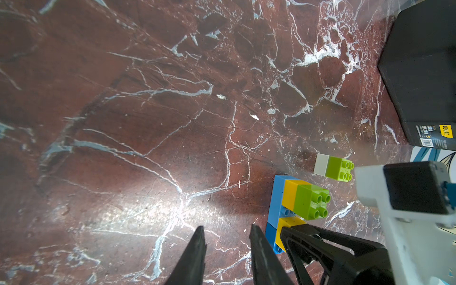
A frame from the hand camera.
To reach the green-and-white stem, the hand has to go right.
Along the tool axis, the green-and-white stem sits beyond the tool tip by 5.4 inches.
